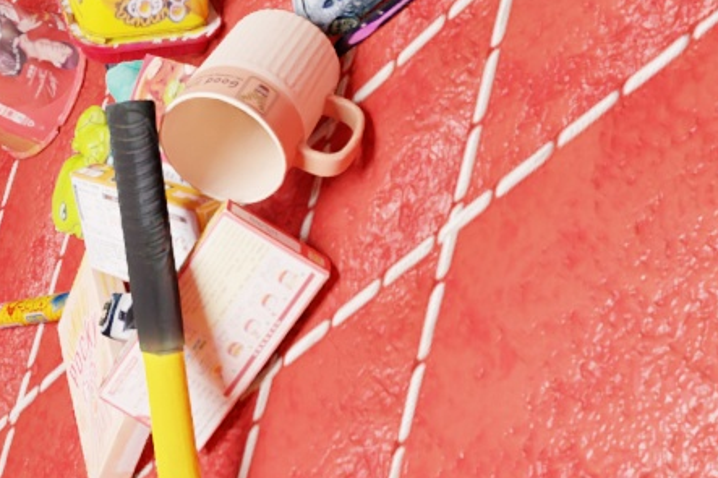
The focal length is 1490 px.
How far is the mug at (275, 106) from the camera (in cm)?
93.4
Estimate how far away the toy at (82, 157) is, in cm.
118.4
